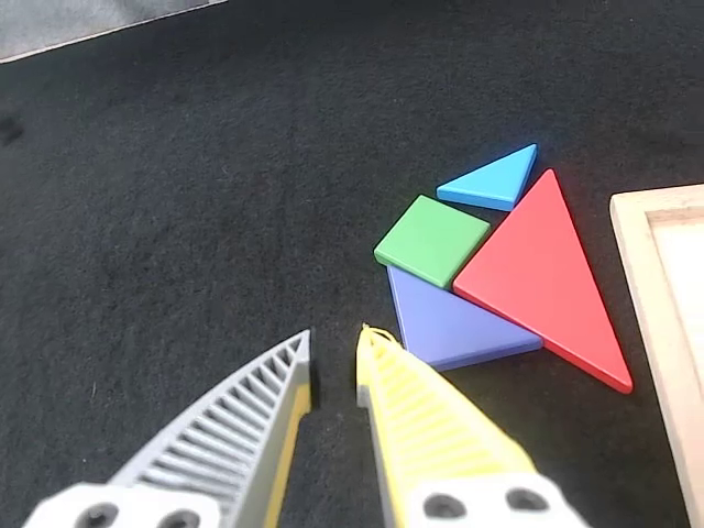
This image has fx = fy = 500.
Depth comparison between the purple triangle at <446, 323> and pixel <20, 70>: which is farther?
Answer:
pixel <20, 70>
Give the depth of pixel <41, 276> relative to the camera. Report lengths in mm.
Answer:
271 millimetres
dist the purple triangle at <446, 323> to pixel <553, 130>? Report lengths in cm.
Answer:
11.3 centimetres
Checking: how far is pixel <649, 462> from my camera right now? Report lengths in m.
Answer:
0.154 metres
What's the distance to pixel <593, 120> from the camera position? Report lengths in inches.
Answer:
9.0 inches
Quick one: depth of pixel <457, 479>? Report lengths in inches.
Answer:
3.3 inches
